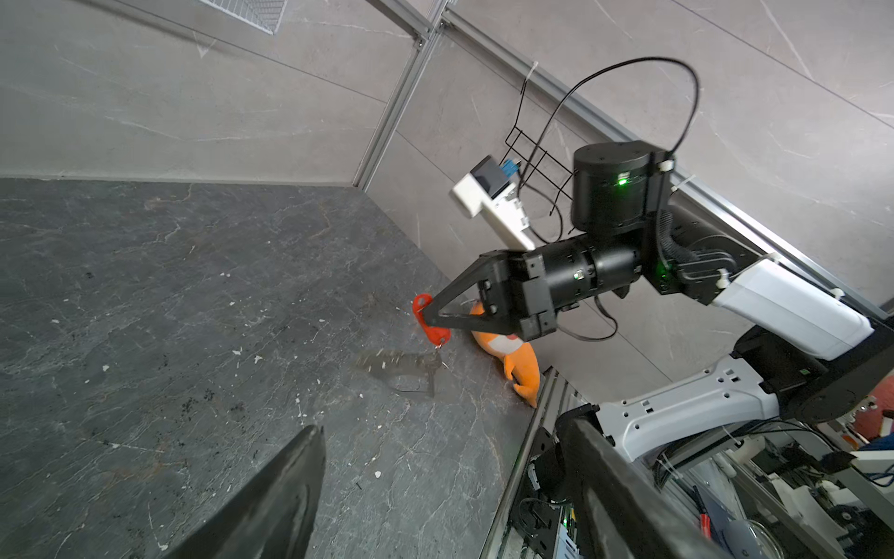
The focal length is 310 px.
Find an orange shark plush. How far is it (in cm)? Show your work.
Pixel: (507, 348)
Edge pixels: (503, 370), (532, 348)
Span in the image = sqrt((532 - 503)**2 + (370 - 348)**2) = 36 px
Physical span ~ 7.7 cm
Distance from the camera = focal length * physical span / span in the image = 310 * 7.7 / 36 = 66.3 cm
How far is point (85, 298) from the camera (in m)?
0.34
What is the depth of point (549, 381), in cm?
74.9
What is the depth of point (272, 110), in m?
0.62
